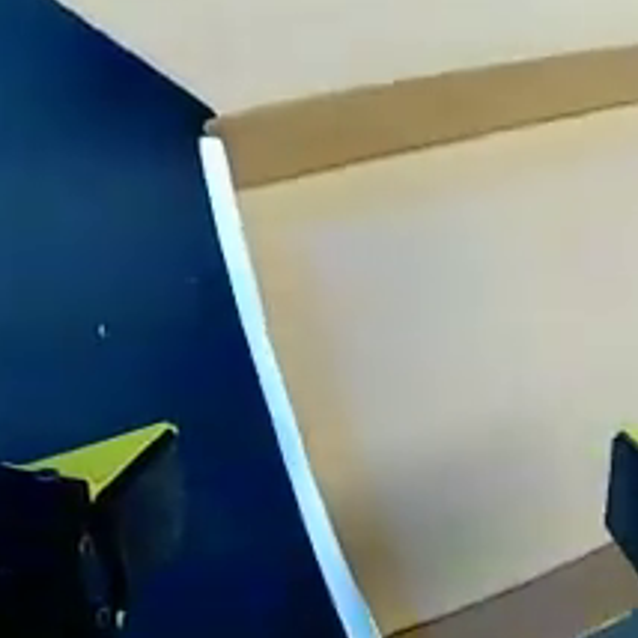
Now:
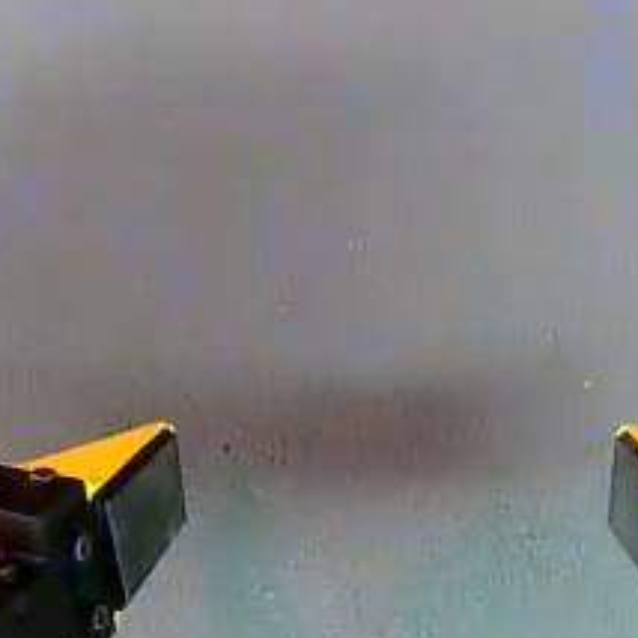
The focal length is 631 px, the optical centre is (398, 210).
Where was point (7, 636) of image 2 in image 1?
on the gripper
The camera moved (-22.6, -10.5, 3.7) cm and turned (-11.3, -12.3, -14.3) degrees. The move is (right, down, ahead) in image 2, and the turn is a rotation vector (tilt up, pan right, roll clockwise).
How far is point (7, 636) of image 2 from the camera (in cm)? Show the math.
In image 1: it moves with the camera, so can't triangulate
Depth by eye ≈ 4.7 cm
